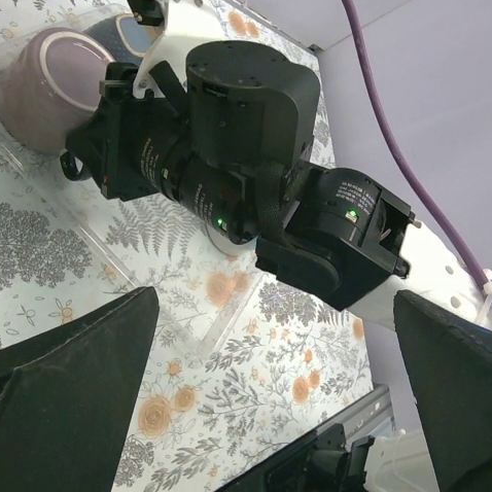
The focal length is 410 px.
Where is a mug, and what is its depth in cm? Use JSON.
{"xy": [44, 84], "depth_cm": 31.5}
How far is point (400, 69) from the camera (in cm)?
79.4
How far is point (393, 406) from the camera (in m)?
0.837
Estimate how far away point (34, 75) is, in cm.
31.6
